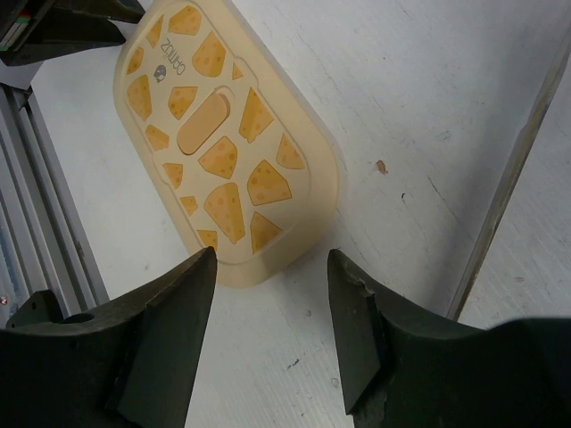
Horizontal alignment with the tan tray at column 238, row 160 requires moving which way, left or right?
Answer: Left
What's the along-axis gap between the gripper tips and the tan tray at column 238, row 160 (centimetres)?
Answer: About 6.4cm
